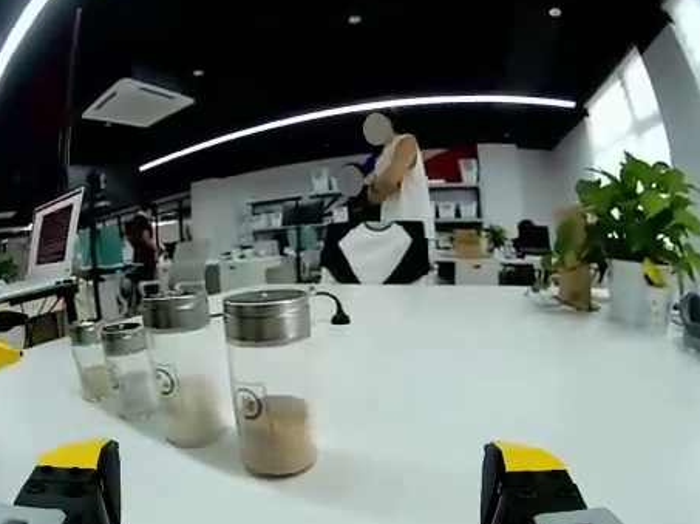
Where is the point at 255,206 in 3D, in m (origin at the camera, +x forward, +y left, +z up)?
(5.640, 1.667, 1.028)

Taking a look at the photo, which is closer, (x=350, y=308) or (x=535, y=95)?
(x=350, y=308)

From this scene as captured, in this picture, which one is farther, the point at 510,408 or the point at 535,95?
the point at 535,95

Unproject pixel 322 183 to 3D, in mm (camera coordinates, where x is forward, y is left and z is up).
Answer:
(5560, 457, 1380)

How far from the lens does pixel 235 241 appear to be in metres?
5.665

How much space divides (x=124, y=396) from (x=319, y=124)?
5.283 meters

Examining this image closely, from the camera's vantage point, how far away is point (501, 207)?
481.8 cm

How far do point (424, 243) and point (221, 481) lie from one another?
1.295 meters

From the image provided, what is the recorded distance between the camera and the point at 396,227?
1.447m

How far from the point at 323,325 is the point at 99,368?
1.367 ft

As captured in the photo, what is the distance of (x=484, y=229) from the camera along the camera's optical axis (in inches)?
124.71

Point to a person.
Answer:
[390, 215]

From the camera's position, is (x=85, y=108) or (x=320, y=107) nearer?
(x=85, y=108)

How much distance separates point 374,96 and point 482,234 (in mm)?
2198

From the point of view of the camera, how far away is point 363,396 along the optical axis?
0.312 m

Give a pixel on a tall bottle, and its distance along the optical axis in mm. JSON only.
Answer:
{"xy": [272, 381], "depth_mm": 180}

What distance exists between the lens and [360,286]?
1181mm

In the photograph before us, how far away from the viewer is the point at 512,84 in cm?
320.1

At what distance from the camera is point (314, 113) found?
150.57 inches

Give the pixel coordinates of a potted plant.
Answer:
(645, 231)
